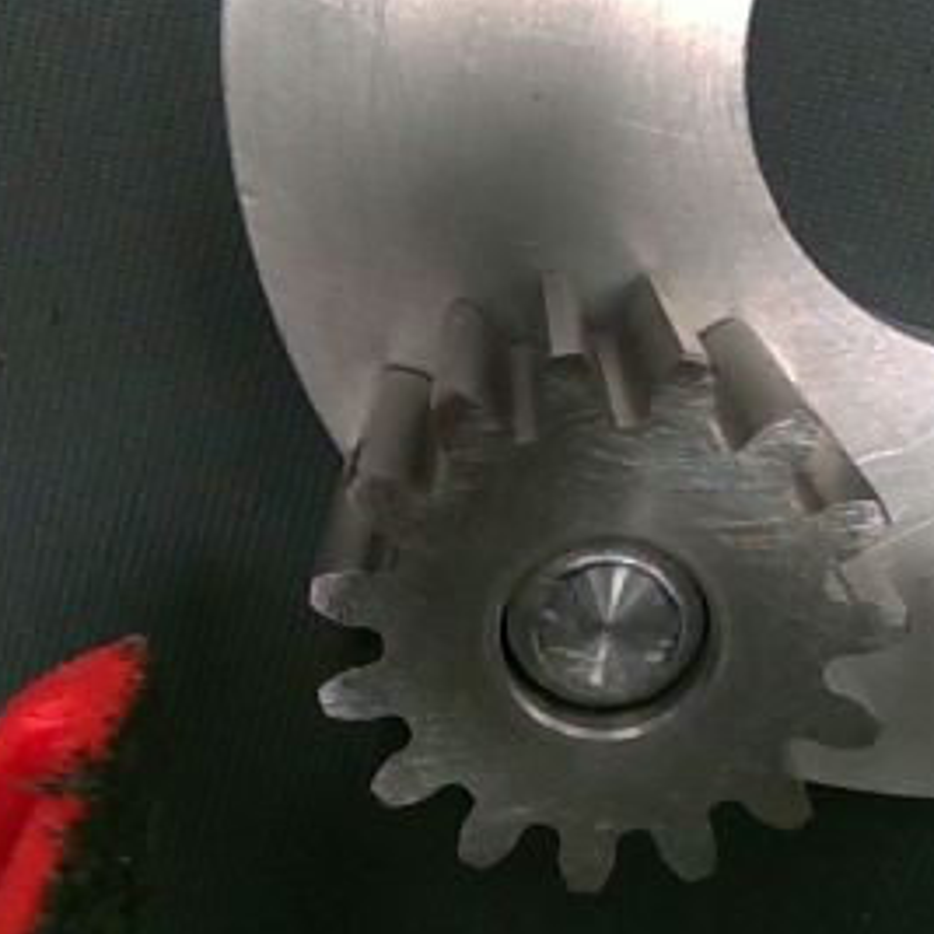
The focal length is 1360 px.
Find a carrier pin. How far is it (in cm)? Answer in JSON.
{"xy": [603, 627], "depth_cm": 9.7}
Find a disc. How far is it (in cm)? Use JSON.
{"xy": [491, 12], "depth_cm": 11.2}
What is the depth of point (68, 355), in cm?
12.5
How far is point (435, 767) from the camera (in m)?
0.100
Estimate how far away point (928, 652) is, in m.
0.125
